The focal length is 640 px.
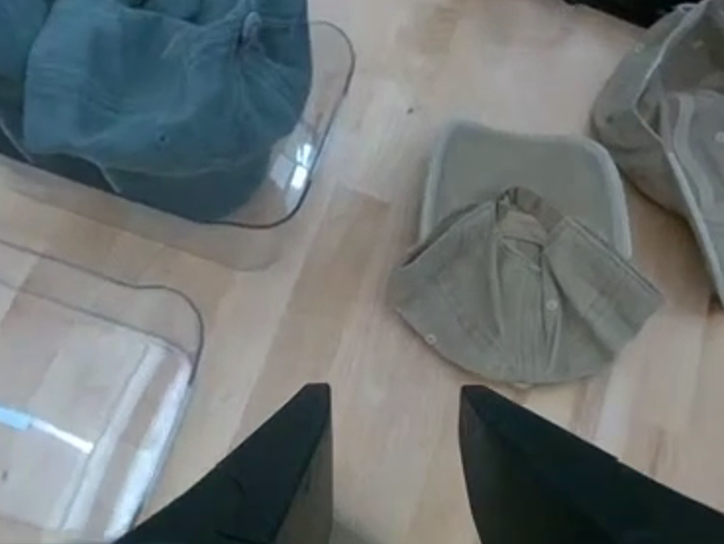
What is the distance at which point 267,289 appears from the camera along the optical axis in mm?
489

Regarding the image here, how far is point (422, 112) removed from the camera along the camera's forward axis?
1.876 feet

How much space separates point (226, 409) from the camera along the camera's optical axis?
452mm

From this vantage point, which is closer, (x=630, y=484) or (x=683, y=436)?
(x=630, y=484)

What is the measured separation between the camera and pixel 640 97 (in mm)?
574

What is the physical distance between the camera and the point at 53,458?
420mm

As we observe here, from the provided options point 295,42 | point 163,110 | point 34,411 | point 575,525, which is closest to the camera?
point 575,525

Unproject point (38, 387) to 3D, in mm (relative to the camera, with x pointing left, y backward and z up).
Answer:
(229, -434, -82)

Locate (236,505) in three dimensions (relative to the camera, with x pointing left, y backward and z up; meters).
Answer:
(0.013, -0.064, -0.024)

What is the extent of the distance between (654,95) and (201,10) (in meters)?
0.408

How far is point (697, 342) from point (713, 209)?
130 mm

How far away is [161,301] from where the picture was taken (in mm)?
471

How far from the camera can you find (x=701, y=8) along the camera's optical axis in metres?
0.556

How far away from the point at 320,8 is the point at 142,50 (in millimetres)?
298

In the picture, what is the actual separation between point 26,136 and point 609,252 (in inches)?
15.94

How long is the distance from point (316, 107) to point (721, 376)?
0.404 meters

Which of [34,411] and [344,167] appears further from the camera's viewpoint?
[344,167]

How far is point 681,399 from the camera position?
51.6 cm

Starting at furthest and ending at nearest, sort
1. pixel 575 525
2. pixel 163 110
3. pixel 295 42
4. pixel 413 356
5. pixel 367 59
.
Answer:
1. pixel 367 59
2. pixel 413 356
3. pixel 295 42
4. pixel 163 110
5. pixel 575 525

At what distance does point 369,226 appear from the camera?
523mm

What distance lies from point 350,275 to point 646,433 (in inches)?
10.30

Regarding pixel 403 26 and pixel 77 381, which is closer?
pixel 77 381

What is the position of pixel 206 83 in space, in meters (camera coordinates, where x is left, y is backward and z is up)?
(0.076, -0.308, 0.091)
